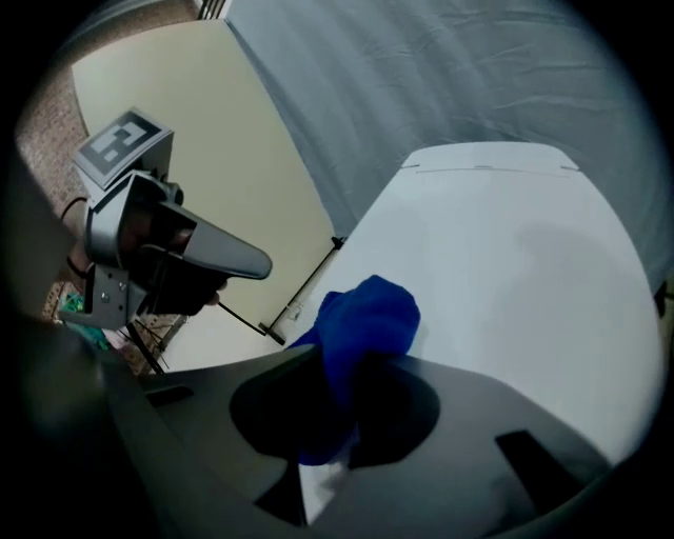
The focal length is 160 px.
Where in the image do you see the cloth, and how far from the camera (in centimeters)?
[362,322], 8.6 centimeters

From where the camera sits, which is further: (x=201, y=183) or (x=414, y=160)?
(x=201, y=183)

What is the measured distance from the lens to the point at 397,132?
17.88 inches

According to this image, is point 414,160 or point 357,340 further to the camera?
point 414,160

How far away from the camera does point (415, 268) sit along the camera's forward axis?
0.486 feet

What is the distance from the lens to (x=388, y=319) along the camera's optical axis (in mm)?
89

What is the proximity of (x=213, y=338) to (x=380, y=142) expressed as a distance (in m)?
1.170

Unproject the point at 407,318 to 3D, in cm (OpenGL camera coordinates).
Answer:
(4.5, -3.4, -9.5)

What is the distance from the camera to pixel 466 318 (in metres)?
0.098

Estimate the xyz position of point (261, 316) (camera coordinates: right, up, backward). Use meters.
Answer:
(-0.403, -0.269, -0.769)

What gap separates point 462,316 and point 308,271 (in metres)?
0.914

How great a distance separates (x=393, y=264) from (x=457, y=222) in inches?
3.80

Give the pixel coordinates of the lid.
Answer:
(515, 263)

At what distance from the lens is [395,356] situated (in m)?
0.079

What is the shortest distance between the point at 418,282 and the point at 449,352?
66 millimetres

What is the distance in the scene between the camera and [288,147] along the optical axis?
74.4 cm

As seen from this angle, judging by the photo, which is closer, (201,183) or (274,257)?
(201,183)

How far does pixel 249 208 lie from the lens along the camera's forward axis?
0.668 m

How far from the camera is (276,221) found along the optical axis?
2.557 ft
